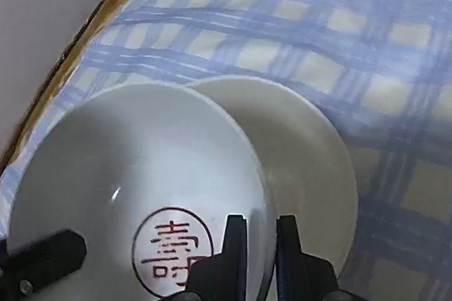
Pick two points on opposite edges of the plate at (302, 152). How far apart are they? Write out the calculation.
True size ≈ 10.3 cm
Opposite edges: (242, 76), (352, 242)
Apparent size = √((352 − 242)² + (242 − 76)²) = 199 px
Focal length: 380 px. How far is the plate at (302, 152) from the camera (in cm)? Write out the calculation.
Depth = focal length × true size ÷ apparent size = 380 × 10.3 ÷ 199 = 19.7 cm
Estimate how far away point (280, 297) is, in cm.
9.1
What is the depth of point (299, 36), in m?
0.282
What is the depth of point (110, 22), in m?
0.427
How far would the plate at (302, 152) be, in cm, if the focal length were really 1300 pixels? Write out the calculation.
Depth = focal length × true size ÷ apparent size = 1300 × 10.3 ÷ 199 = 67.3 cm
